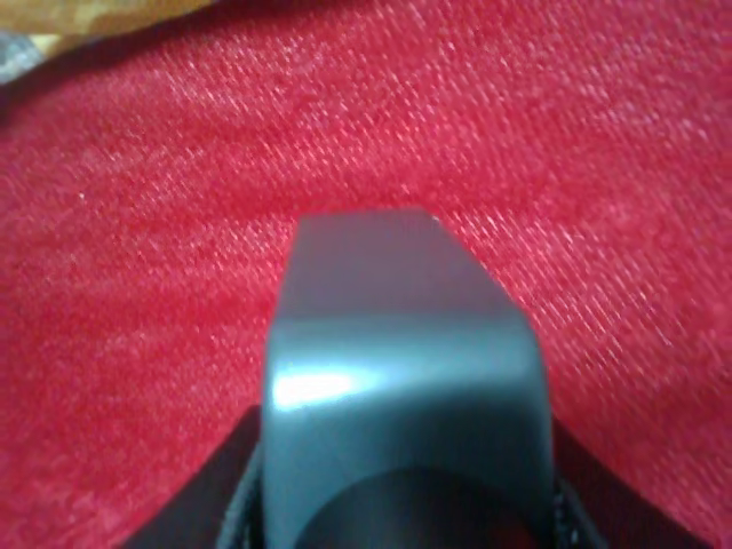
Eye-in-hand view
- farther from viewpoint pixel x=391, y=500 vs pixel x=114, y=112: Pixel x=114, y=112.
- estimated depth of pixel x=528, y=415: 9 cm.
- measured depth of the bottle at x=400, y=367: 9 cm.
- real distance pixel x=268, y=217 to the bottle at x=400, y=367: 10 cm.
- camera-to-pixel x=504, y=254 distance: 18 cm.
- pixel x=528, y=415 / pixel x=391, y=500 distance: 2 cm.
